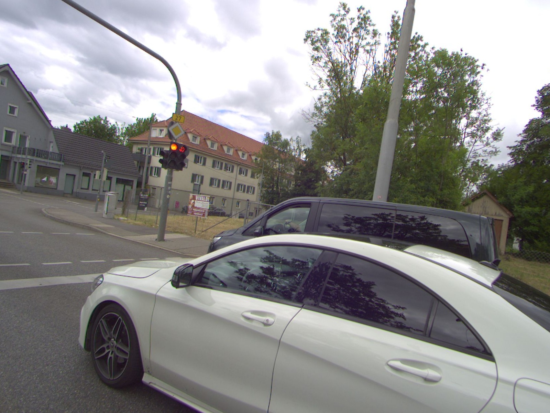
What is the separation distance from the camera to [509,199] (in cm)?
2013

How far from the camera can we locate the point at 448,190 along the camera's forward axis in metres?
11.3

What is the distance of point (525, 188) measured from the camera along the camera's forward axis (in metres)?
19.3

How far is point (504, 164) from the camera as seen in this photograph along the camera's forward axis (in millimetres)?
19743

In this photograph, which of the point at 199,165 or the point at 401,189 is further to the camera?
the point at 199,165

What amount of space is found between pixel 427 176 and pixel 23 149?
40.1 m

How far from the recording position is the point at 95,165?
41.4 metres

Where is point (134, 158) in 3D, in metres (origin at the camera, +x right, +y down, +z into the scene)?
(-20.38, -6.66, 51.17)

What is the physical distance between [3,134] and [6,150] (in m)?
1.61

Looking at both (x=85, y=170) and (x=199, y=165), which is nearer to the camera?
(x=85, y=170)

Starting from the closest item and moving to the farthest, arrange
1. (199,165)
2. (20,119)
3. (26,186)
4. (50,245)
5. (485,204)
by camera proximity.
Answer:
(50,245) < (485,204) < (26,186) < (20,119) < (199,165)

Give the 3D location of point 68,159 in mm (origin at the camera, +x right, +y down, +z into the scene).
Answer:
(-22482, -4888, 38934)

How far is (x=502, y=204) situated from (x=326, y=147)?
1268 cm

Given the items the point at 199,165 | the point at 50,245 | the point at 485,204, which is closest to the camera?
the point at 50,245

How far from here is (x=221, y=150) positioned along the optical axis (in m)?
58.4

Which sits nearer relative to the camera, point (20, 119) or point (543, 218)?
point (543, 218)

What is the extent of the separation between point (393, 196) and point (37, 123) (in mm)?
42819

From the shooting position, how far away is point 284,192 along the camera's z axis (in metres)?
46.0

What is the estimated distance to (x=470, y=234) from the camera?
3869 millimetres

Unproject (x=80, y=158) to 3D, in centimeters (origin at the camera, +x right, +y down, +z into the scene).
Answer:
(-2208, -529, 4061)

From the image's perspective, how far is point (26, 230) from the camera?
10855 mm

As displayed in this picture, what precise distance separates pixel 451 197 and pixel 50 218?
54.0 feet

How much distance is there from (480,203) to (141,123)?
57770 millimetres
